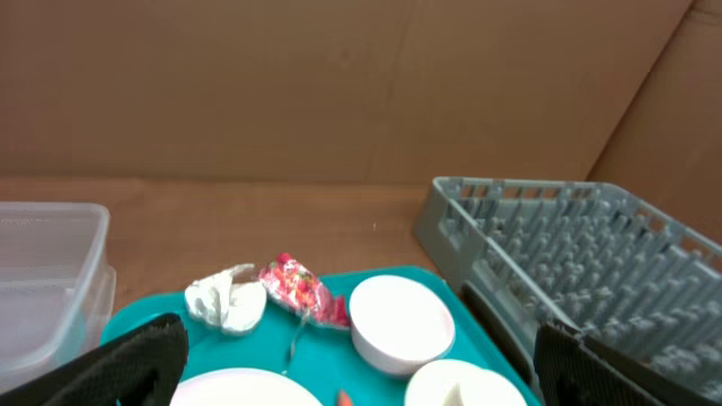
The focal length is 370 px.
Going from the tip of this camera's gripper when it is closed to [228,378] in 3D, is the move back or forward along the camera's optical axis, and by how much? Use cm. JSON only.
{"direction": "forward", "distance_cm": 23.8}

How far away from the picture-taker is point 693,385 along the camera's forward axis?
1.510 ft

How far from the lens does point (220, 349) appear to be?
377mm

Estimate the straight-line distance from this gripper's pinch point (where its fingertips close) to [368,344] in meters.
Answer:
0.298

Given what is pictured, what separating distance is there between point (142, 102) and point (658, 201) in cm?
110.3

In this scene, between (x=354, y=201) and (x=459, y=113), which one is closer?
(x=354, y=201)

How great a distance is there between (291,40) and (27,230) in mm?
414

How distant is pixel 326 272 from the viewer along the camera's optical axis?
0.517m

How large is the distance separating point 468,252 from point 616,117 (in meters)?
0.686

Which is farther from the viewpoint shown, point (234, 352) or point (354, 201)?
point (354, 201)

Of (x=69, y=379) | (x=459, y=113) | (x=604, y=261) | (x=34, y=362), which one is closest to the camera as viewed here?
(x=69, y=379)

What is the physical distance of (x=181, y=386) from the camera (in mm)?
316

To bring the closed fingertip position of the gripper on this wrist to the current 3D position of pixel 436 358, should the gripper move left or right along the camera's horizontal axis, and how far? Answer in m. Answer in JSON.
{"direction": "right", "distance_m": 0.077}

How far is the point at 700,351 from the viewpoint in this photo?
0.509m

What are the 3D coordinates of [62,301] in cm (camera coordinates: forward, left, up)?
(37.8, 31.2, -10.2)

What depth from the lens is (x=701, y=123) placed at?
0.794 meters

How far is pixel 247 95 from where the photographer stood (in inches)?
23.32

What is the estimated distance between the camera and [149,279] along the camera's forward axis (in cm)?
43.7

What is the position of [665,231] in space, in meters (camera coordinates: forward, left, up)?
(0.703, -0.587, -0.054)

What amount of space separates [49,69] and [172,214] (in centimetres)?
24.9

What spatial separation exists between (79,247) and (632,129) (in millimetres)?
1137

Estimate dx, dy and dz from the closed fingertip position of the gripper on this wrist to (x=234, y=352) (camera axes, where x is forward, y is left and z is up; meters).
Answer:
(0.282, 0.131, -0.120)

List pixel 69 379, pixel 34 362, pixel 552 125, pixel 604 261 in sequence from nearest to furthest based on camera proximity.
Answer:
pixel 69 379 → pixel 34 362 → pixel 604 261 → pixel 552 125

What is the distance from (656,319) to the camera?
52.8 cm

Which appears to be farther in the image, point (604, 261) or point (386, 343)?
point (604, 261)

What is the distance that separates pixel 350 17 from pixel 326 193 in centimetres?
30.6

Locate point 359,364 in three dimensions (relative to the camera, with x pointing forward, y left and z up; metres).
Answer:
(0.400, 0.003, -0.176)
